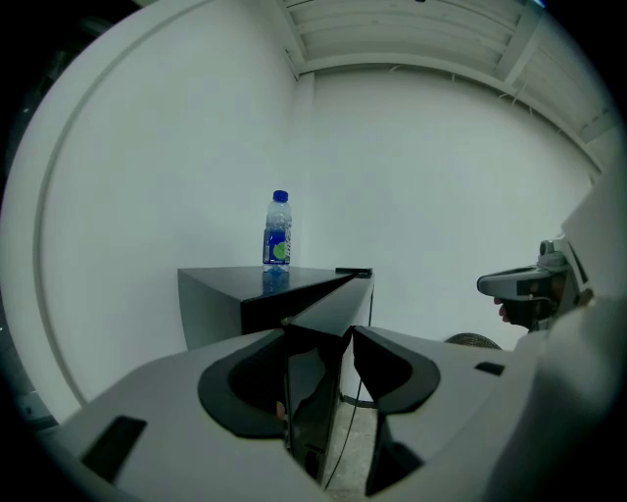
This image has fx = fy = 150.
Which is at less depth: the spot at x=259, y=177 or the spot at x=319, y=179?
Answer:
The spot at x=259, y=177
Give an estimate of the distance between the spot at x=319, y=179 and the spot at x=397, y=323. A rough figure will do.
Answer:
94 centimetres
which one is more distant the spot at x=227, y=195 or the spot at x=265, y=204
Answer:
The spot at x=265, y=204
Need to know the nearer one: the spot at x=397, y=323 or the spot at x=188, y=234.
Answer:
The spot at x=188, y=234
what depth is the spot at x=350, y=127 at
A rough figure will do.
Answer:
78 centimetres
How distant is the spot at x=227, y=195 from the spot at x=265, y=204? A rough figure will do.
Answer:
23 centimetres
